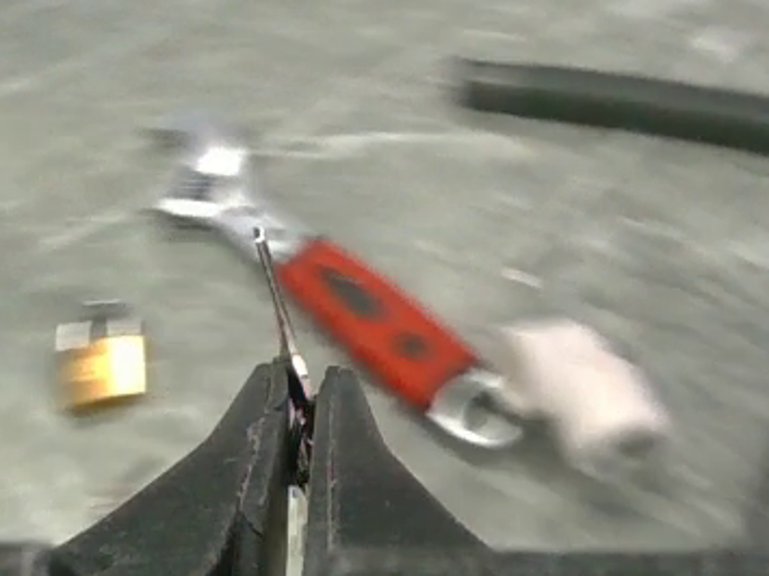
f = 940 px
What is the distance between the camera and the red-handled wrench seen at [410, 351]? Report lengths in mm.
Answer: 394 mm.
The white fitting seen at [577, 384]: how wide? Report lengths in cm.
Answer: 3.6 cm.
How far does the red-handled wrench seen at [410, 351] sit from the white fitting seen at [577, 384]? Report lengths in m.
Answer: 0.075 m.
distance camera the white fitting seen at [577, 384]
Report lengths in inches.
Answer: 13.7 in.
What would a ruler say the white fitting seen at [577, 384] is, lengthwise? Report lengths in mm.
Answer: 76 mm.
